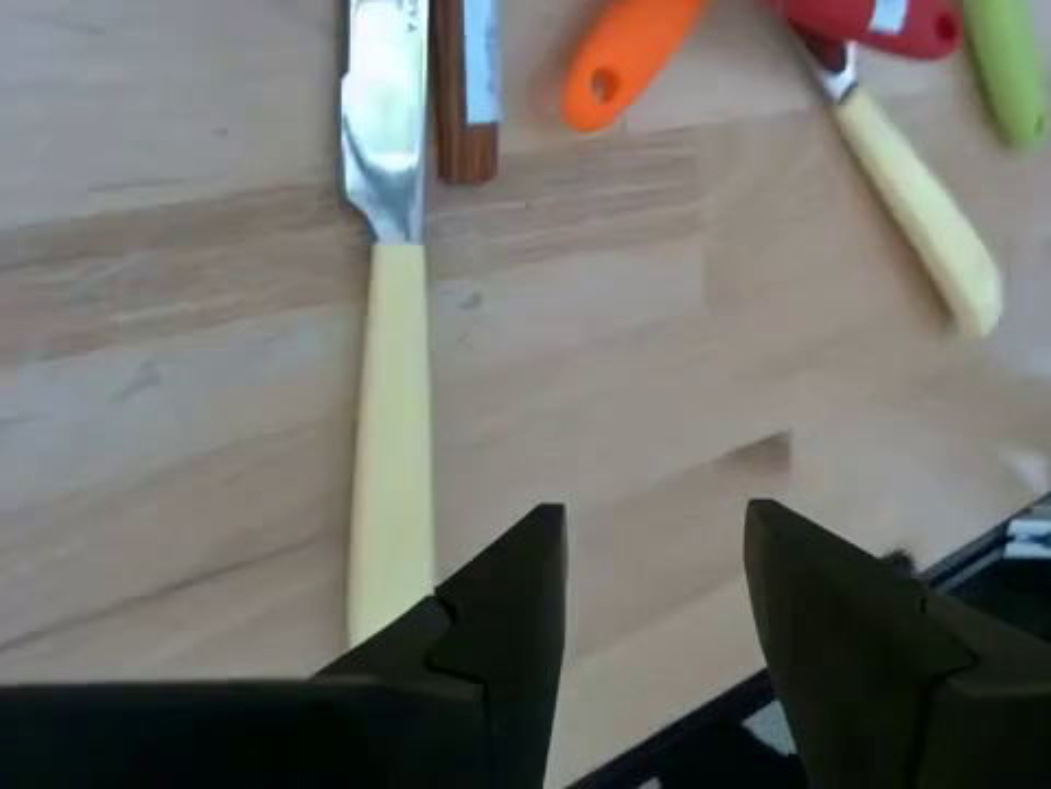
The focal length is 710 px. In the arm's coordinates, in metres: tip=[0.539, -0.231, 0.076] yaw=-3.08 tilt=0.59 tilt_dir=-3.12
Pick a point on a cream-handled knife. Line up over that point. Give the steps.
Cream-handled knife: at (393, 373)
Spot straight below the gripper: (462, 397)
Gap right in the picture: about -0.015 m
Gap up in the picture: about 0.009 m
Picture right, in the arm's axes = (cos(yaw), sin(yaw)) = (cos(-3.08), sin(-3.08)) = (-0.998, -0.062)
Picture up, in the arm's axes = (-sin(yaw), cos(yaw)) = (0.062, -0.998)
Move = gap right * picture right + gap up * picture up = -0.015 * (-0.998, -0.062) + 0.009 * (0.062, -0.998) = (0.016, -0.008) m
Goal = tip + move = (0.539, -0.231) + (0.016, -0.008) = (0.555, -0.239) m
Distance to move = sqrt(0.016^2 + (-0.008)^2) = 0.018 m
Lined up already (within 0.02 m)? 0.018 < 0.02, so yes
